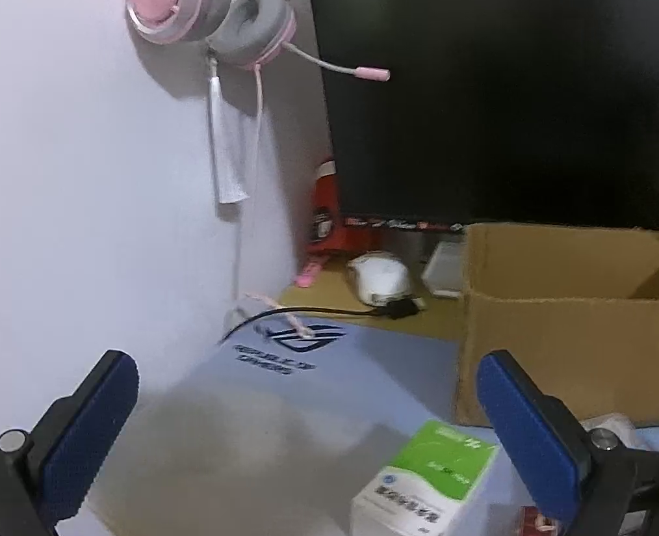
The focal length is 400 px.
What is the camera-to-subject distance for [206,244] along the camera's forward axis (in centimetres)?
41.2

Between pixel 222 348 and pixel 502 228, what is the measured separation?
0.289m

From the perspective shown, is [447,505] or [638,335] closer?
[447,505]

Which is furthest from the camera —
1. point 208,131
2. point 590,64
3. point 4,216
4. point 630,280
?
point 208,131

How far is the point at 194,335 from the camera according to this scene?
0.401m

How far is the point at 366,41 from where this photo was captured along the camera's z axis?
0.322 metres

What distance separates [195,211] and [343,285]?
206mm

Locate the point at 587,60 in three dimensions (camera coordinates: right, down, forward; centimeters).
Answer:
(22.0, -16.7, 25.1)

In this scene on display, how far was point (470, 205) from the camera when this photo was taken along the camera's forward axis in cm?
36.3

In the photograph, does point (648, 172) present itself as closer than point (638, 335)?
No

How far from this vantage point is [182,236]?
0.381 m

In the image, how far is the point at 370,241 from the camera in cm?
55.5

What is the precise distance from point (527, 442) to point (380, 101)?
13.10 inches

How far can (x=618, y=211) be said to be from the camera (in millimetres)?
300

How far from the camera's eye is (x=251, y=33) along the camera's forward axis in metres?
0.334

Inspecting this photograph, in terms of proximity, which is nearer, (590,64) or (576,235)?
(590,64)

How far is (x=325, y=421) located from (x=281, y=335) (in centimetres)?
13.4

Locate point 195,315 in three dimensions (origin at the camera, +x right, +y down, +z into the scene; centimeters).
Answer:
(-13.9, 5.1, 40.1)

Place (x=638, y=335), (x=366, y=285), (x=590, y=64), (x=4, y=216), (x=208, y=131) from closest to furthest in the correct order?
(x=638, y=335) → (x=4, y=216) → (x=590, y=64) → (x=208, y=131) → (x=366, y=285)

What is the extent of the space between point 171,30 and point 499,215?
0.334 m

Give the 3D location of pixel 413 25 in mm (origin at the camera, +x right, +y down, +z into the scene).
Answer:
(76, -209, 299)

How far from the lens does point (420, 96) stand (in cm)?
33.0

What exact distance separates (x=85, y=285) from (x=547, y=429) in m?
0.327
